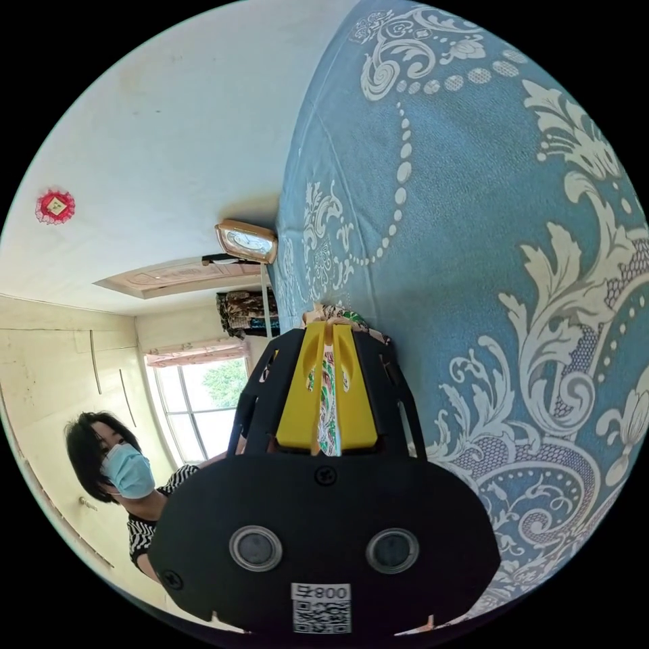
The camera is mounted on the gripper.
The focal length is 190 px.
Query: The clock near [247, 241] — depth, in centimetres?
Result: Approx. 111.4 centimetres.
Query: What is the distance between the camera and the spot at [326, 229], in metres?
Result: Approx. 0.340 metres.
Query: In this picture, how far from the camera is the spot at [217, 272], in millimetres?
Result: Approx. 2070 millimetres.
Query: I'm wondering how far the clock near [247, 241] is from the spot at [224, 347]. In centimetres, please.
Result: Approx. 286.7 centimetres.
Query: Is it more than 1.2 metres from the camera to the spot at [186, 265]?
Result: Yes.
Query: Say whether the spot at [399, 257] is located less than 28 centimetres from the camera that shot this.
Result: Yes.
